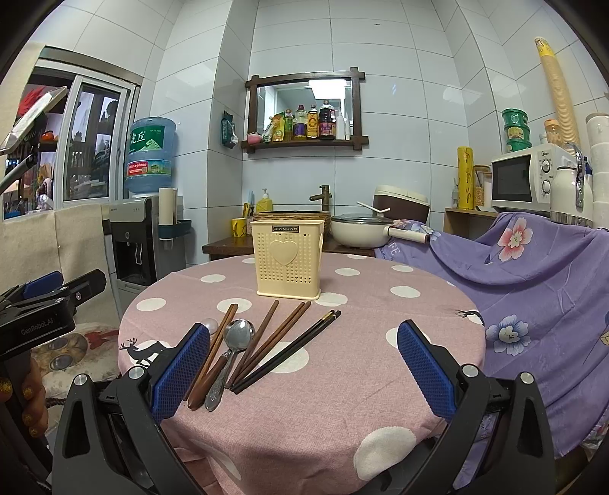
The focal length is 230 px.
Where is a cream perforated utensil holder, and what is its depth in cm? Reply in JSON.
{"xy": [286, 246], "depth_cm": 44.9}
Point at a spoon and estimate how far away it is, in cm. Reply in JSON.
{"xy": [238, 336], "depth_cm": 30.1}
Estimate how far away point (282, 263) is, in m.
0.459
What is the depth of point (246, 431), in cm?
16.3
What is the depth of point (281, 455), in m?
0.146
